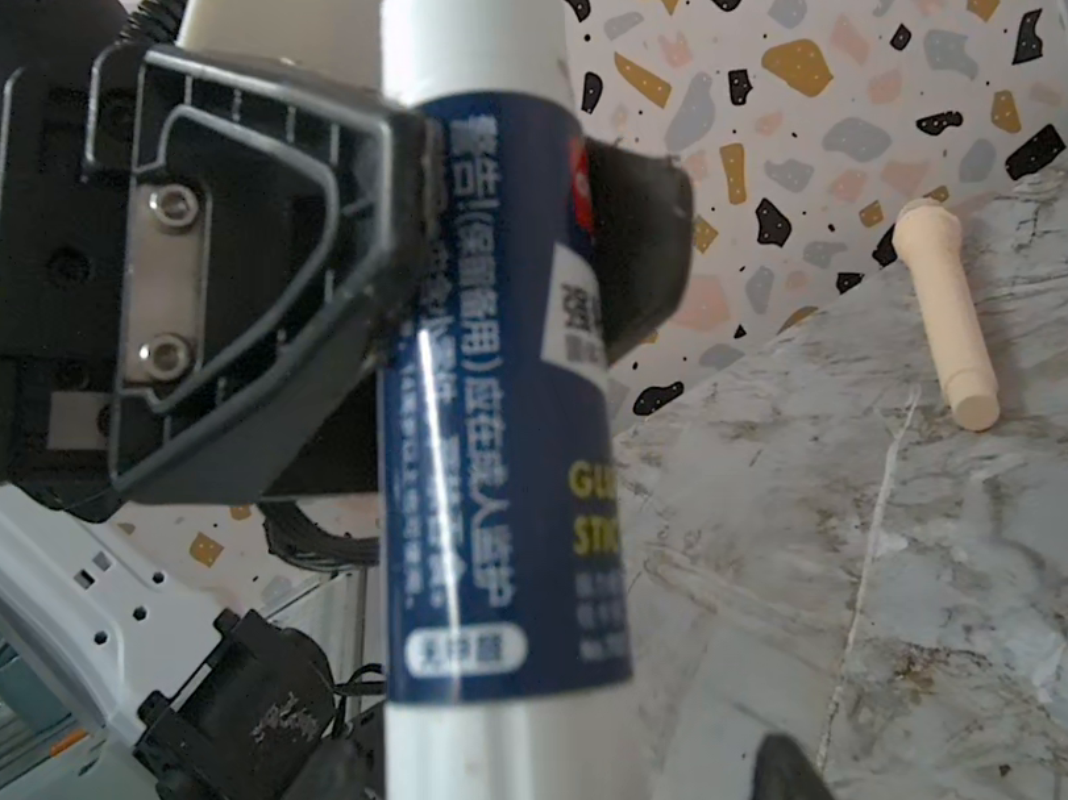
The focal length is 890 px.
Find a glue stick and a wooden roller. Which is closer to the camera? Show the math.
Glue stick: pixel (510, 717), depth ≈ 8.3 cm
Wooden roller: pixel (931, 229), depth ≈ 65.7 cm
Compare the depths: 8.3 < 65.7
Answer: glue stick
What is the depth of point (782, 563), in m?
0.514
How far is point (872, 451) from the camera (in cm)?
55.3
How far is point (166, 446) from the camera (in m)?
0.120
